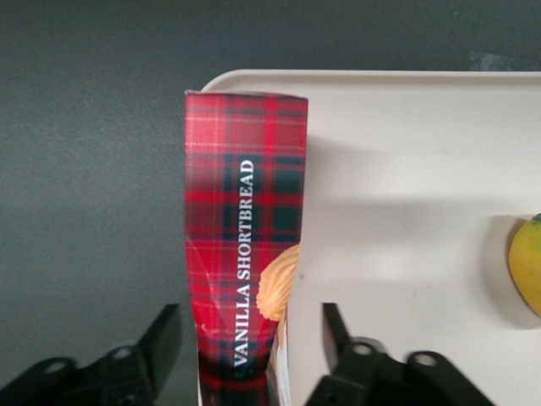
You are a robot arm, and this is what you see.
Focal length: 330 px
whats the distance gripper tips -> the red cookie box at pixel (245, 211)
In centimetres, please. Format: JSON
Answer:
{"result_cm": 7.8}
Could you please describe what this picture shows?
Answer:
A red tartan box of vanilla shortbread stands between two black gripper fingers, at the edge of a pale tray on a dark grey surface, with a yellow object partly visible at the right.
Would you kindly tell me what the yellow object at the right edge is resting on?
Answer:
The pale tray.
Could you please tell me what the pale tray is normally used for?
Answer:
It is normally used for holding or carrying items.
